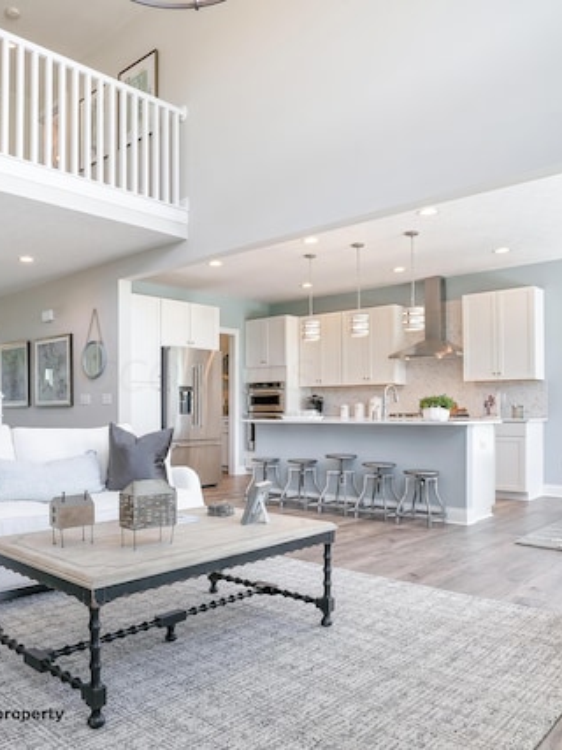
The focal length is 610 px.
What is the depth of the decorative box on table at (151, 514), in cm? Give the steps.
Endpoints: (136, 481), (136, 546)
True size ≈ 24.3 cm
Size in the image = 546 − 481 = 65 px
Distance from the camera = focal length × true size ÷ size in the image = 610 × 24.3 ÷ 65 = 228.0 cm
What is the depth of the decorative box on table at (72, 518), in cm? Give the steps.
Endpoints: (63, 494), (63, 546)
True size ≈ 19.3 cm
Size in the image = 546 − 494 = 52 px
Distance from the camera = focal length × true size ÷ size in the image = 610 × 19.3 ÷ 52 = 226.4 cm
